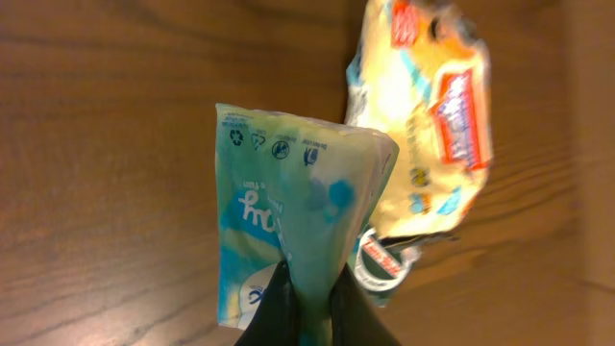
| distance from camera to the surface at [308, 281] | 8.1 cm. |
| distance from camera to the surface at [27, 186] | 20.2 cm. |
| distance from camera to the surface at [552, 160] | 35.5 cm. |
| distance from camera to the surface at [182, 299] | 23.4 cm. |
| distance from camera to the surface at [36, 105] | 20.3 cm. |
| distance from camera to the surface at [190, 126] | 23.2 cm. |
